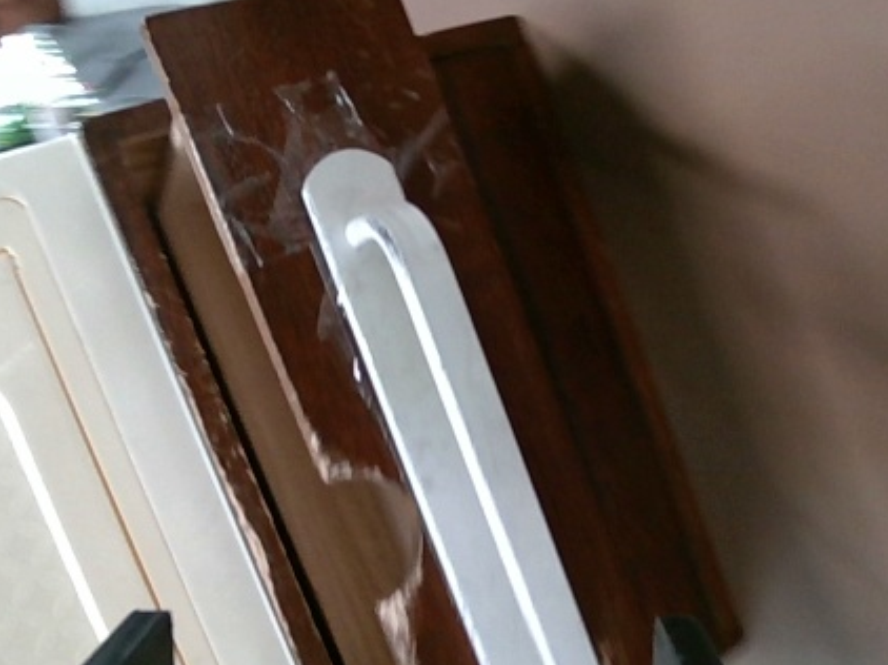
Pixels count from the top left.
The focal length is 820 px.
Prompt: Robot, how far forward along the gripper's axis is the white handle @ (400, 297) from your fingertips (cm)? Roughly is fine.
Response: Around 8 cm

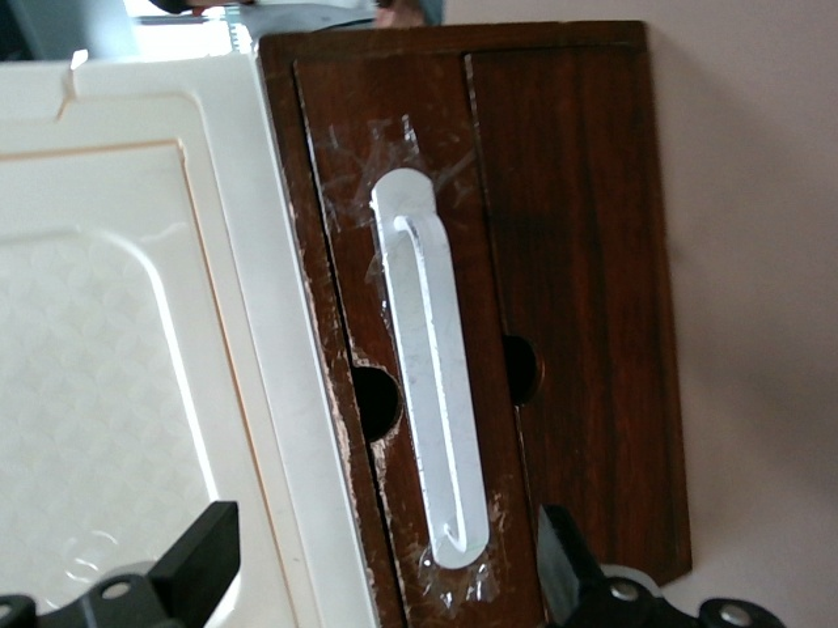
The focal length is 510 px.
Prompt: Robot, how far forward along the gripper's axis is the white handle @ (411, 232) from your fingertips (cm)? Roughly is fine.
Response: Around 8 cm

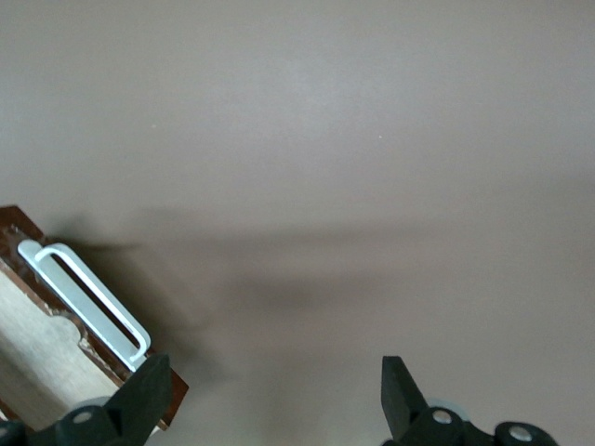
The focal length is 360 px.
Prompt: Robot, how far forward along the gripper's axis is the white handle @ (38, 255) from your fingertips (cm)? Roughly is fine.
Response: Around 24 cm

